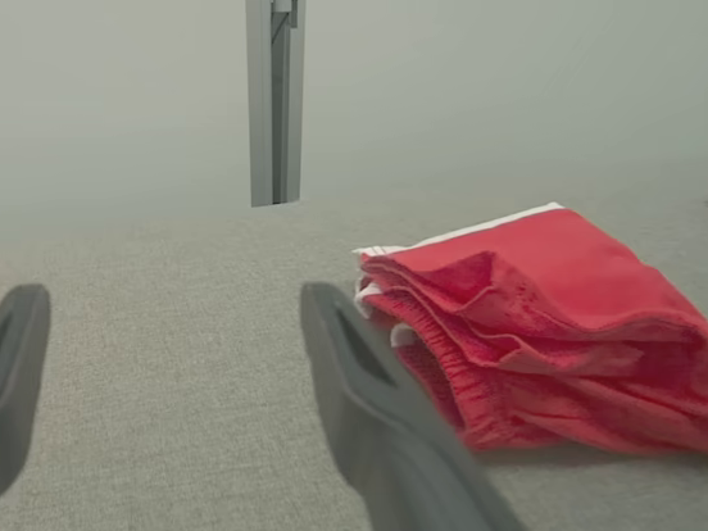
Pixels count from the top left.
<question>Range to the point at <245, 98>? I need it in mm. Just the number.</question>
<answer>783</answer>
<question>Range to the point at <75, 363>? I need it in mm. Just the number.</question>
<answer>306</answer>
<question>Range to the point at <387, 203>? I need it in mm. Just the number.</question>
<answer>526</answer>
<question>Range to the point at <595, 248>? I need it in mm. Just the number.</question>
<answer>344</answer>
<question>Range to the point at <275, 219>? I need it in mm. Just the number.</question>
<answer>493</answer>
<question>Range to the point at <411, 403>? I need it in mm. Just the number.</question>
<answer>83</answer>
